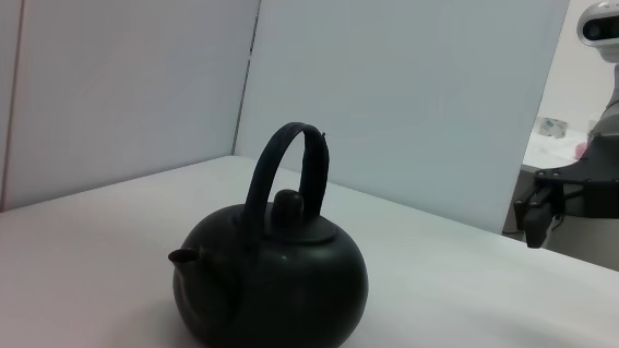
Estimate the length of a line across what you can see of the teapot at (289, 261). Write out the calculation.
Actual span ≈ 11.9 cm
Edges: (227, 207), (358, 321)
Span in pixels = √((358 - 227)² + (321 - 207)²) = 174 px
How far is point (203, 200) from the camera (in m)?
0.75
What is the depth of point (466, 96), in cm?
86.0
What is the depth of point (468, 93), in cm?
85.9
